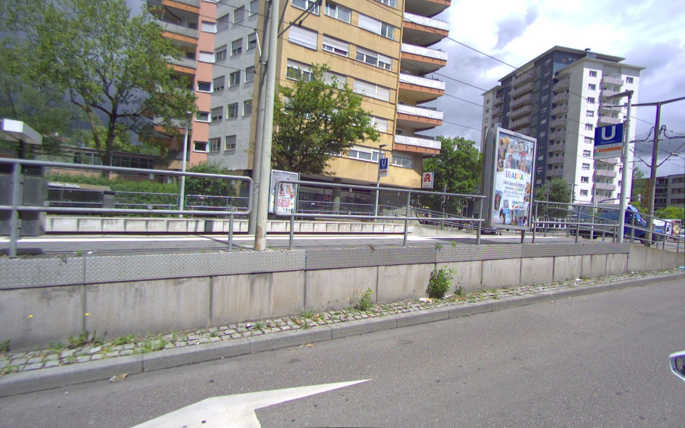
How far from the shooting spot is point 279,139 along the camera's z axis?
91.2 feet

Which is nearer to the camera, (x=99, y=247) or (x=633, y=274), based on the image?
(x=99, y=247)

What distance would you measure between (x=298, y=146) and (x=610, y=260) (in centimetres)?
1862

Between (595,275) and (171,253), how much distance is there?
9333mm

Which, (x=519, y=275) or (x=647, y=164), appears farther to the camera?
(x=647, y=164)

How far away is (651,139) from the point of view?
78.6ft

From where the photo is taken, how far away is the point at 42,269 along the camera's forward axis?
331 cm

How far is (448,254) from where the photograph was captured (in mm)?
6128

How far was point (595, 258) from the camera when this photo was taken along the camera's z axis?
892 cm

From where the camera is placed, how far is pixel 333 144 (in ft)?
83.9

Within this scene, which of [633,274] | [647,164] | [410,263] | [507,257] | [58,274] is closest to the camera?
[58,274]

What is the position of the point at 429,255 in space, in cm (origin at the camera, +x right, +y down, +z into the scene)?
(140, 62, 582)

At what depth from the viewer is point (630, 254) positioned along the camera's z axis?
9941 millimetres

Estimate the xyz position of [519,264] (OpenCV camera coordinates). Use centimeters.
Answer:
(357, 95, 718)

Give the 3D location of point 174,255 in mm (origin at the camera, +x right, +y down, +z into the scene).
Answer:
(-1888, 419, 3883)

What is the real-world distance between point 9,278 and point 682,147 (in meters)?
34.5

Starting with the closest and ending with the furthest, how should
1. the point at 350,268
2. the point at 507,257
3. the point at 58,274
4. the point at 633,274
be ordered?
the point at 58,274 < the point at 350,268 < the point at 507,257 < the point at 633,274

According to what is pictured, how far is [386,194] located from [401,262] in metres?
29.1

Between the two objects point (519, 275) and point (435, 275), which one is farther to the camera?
point (519, 275)

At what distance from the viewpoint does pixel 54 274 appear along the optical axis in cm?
334

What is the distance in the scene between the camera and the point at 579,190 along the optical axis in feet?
252

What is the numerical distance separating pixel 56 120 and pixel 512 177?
1328 inches

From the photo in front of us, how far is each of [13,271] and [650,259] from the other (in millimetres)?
14393
